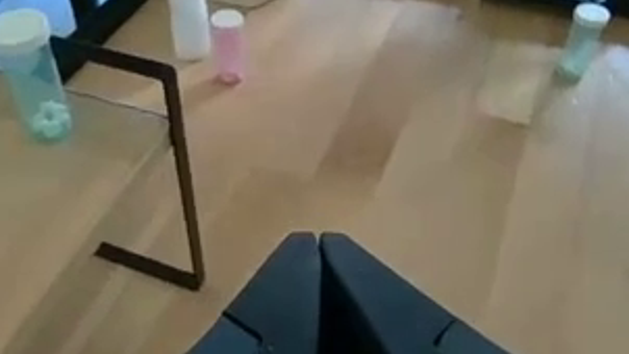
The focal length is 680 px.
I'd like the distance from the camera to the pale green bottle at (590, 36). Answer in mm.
It's roughly 575 mm from the lens.
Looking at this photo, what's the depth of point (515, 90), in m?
Its depth is about 0.594 m.
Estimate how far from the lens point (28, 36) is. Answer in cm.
Its depth is about 28.6 cm.
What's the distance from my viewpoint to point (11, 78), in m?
Maybe 0.298 m.
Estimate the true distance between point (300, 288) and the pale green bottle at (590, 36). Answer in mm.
Estimated: 558 mm.
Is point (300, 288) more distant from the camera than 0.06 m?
yes
